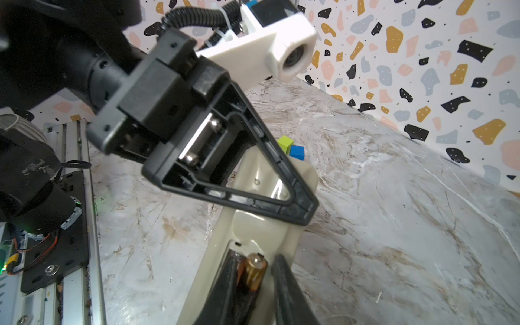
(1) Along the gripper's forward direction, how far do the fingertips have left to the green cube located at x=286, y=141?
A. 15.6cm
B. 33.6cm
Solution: B
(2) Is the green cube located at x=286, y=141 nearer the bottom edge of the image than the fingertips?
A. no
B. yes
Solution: A
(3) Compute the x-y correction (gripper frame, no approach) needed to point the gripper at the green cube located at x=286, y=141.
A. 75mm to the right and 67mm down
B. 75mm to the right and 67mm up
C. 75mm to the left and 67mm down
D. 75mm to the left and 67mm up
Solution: A
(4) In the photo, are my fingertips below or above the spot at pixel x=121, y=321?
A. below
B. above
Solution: B
